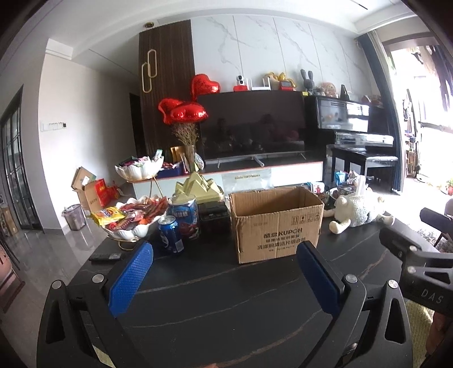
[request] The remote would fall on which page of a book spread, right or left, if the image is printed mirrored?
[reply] right
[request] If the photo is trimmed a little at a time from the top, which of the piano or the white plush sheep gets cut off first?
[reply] the piano
